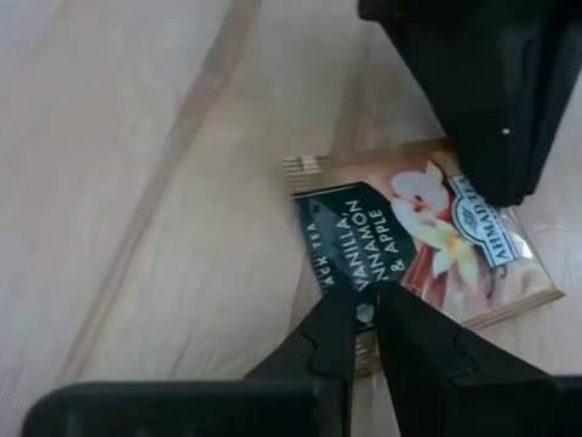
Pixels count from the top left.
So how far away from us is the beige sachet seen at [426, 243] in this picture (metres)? Roughly 0.111m.
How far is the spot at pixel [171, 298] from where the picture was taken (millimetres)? Roughly 98mm.
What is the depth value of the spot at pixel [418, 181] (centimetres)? Roughly 11.8cm.
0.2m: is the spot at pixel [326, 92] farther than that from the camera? No.
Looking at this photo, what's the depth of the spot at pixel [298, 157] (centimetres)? Roughly 11.6cm.
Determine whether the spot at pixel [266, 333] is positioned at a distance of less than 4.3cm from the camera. No.
